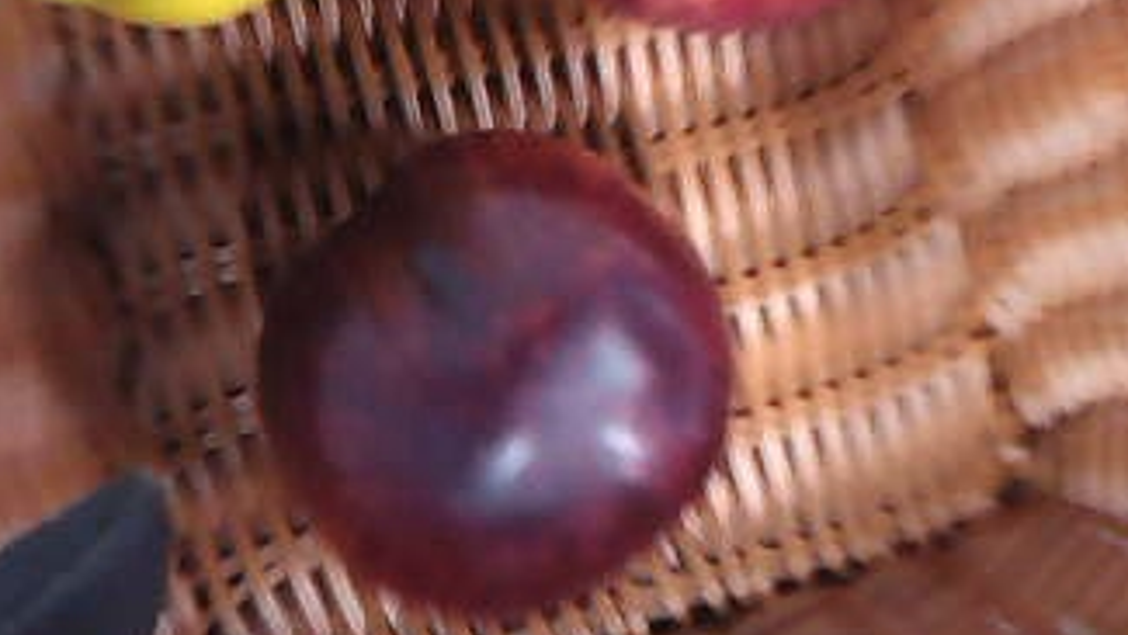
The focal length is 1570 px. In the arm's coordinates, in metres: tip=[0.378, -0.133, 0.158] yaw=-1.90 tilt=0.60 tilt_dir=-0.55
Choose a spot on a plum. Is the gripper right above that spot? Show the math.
Plum: at (498, 376)
Where the gripper would land: (607, 505)
Gap right in the picture ≈ -0.012 m
Gap up in the picture ≈ 0.015 m
Picture right, in the arm's axes = (cos(yaw), sin(yaw)) = (cos(-1.90), sin(-1.90)) = (-0.323, -0.946)
Picture up, in the arm's axes = (-sin(yaw), cos(yaw)) = (0.946, -0.323)
Move = gap right * picture right + gap up * picture up = -0.012 * (-0.323, -0.946) + 0.015 * (0.946, -0.323) = (0.018, 0.007) m
Target = tip + move = (0.378, -0.133) + (0.018, 0.007) = (0.396, -0.126) m
Length of the move = sqrt(0.018^2 + 0.007^2) = 0.019 m
Lined up (within 0.02 m)? 0.019 < 0.02, so yes
